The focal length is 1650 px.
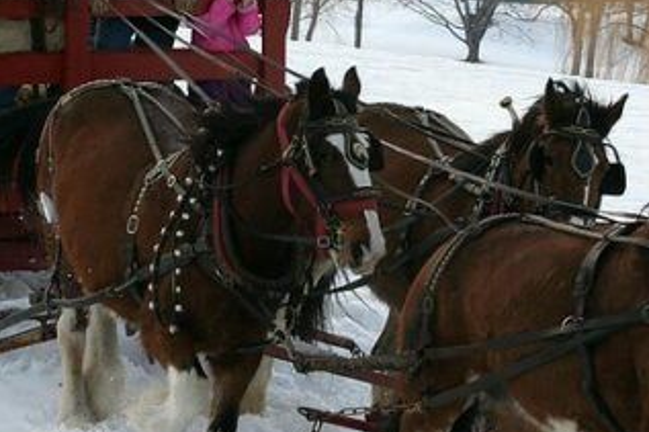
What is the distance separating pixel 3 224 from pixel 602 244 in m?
4.40

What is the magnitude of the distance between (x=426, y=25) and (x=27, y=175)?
6059 cm

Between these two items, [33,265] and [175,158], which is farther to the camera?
[33,265]

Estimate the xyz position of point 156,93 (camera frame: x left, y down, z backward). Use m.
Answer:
(0.83, -0.61, -8.21)

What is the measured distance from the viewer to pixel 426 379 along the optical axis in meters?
6.00

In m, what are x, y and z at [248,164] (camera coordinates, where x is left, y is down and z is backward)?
(0.31, -0.21, -6.76)

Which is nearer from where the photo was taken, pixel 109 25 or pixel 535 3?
pixel 109 25

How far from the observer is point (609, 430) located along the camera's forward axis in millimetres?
5404

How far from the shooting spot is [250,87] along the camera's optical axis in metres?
9.37

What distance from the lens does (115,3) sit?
29.2 feet

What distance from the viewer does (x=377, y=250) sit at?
6074mm

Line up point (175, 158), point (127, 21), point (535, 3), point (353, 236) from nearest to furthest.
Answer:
point (353, 236) < point (175, 158) < point (127, 21) < point (535, 3)

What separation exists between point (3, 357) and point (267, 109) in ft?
8.03

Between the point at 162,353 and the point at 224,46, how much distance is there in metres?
2.64

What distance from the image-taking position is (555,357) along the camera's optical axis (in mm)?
5445

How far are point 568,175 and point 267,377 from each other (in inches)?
74.0

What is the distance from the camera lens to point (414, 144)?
8.26 meters

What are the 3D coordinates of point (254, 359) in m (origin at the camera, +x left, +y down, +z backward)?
(0.29, 0.59, -6.85)

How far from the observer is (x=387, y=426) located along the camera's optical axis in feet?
20.4

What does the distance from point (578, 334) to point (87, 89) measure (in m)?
3.55

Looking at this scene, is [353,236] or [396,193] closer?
[353,236]

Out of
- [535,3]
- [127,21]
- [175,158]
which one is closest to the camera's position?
[175,158]

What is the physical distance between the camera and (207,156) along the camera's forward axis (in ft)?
22.6
